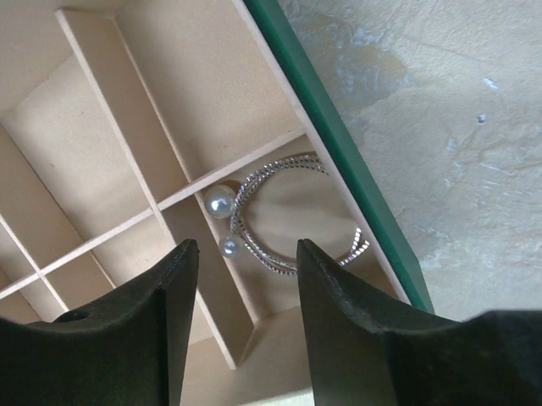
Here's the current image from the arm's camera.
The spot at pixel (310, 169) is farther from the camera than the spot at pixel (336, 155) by 6 cm.
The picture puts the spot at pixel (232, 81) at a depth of 16 cm.
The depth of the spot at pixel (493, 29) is 14 cm.
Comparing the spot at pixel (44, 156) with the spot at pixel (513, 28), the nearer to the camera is the spot at pixel (513, 28).
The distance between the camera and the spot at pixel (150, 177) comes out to 15 cm.
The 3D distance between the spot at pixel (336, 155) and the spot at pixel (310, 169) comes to 6 cm.
